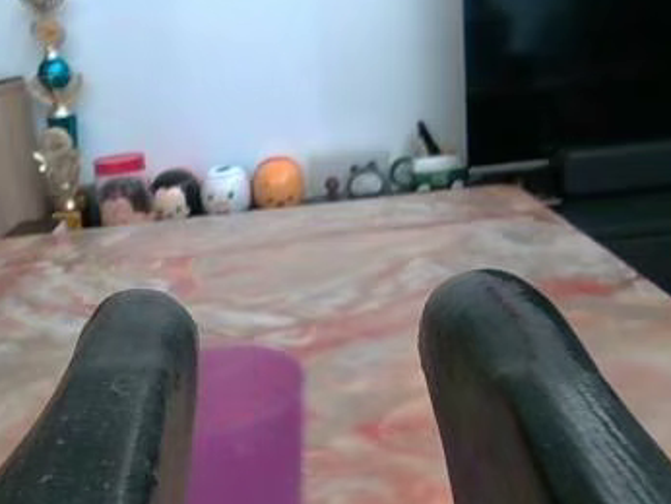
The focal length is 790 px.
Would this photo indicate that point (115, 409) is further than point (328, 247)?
No

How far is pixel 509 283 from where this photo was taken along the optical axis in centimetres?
10.3

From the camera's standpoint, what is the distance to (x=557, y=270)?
64.7 centimetres

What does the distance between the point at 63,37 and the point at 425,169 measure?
75.3 centimetres

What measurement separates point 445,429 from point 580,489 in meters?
0.041

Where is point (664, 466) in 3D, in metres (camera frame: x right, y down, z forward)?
(0.027, 0.018, 0.067)

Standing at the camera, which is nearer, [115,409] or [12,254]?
[115,409]

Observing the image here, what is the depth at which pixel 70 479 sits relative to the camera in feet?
0.201

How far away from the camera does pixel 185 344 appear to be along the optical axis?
0.303 ft

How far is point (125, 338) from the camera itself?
8.6 cm

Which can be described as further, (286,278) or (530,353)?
(286,278)

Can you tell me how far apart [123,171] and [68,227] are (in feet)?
0.521

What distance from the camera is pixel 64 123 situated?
150.8 cm

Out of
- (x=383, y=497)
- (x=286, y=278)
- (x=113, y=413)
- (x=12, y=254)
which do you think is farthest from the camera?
(x=12, y=254)

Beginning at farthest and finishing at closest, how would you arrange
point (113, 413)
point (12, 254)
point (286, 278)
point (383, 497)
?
point (12, 254)
point (286, 278)
point (383, 497)
point (113, 413)

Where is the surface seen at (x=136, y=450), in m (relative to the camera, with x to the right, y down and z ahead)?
(-0.017, 0.017, 0.065)

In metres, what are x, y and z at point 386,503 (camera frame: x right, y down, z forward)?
(0.023, 0.116, 0.359)

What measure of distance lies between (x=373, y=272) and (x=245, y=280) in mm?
113

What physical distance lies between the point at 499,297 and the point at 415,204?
2.642 feet

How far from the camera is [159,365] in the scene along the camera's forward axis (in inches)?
3.18

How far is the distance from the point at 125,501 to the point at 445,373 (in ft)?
0.174

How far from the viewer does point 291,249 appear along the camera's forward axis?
771mm

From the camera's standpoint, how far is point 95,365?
0.261ft
